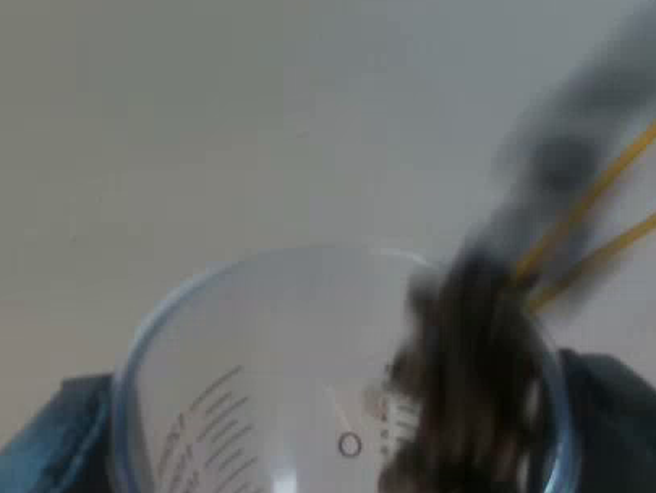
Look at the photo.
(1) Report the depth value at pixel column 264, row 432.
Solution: Pixel column 264, row 432 sits about 14.9 centimeters away.
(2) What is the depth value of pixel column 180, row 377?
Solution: Depth: 13.0 centimeters.
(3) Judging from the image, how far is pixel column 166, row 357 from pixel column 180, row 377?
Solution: Approximately 0.6 centimeters.
